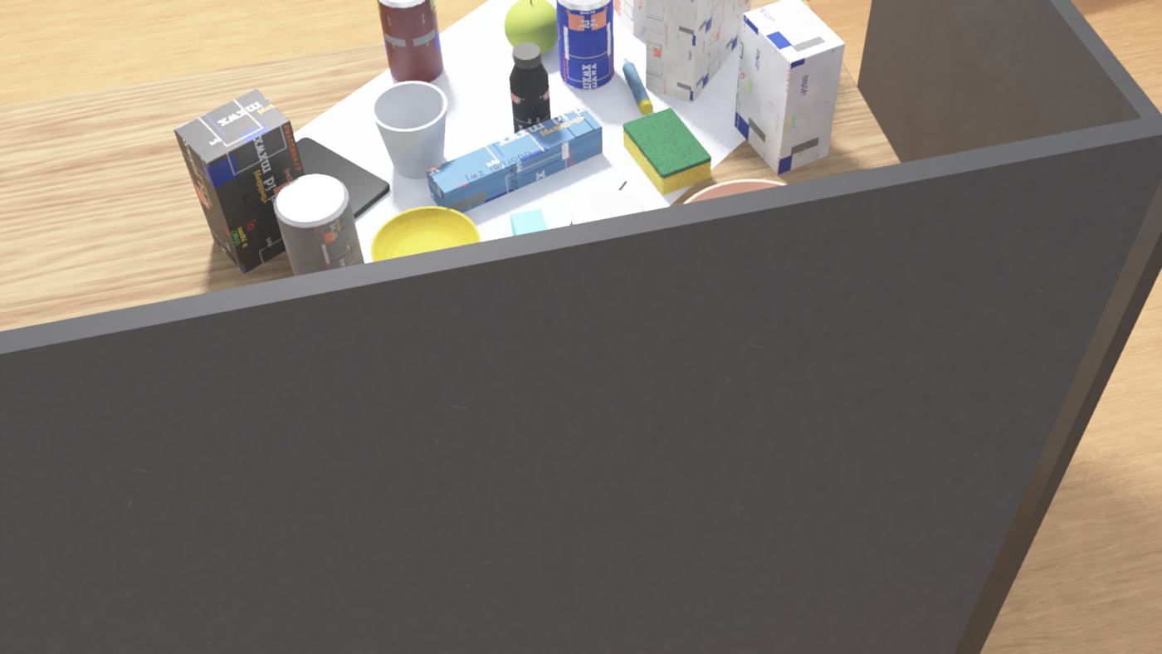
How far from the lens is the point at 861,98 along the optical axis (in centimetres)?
150.0

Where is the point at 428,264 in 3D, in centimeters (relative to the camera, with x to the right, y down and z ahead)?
(-10.4, -4.3, 86.9)

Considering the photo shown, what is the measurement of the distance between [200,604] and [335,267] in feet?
1.19

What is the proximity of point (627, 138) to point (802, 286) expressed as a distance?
0.52 meters

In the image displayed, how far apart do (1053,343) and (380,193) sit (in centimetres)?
72.0

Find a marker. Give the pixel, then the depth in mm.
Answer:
[637, 87], 1500 mm

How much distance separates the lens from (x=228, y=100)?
5.033ft

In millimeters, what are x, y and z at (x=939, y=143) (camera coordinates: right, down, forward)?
(455, -232, 1615)

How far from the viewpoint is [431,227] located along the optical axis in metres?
1.37

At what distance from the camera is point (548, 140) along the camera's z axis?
1.41 meters

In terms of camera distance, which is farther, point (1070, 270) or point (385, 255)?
point (385, 255)

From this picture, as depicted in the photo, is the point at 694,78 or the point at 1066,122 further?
the point at 694,78

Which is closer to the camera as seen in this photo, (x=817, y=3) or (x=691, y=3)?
(x=691, y=3)

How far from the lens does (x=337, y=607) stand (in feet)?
3.83

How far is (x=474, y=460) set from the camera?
1.04 meters

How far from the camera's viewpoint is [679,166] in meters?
1.39

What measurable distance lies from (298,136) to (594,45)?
1.185 feet

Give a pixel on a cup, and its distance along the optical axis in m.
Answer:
[409, 114], 1.440 m

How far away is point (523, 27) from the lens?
1.52 meters
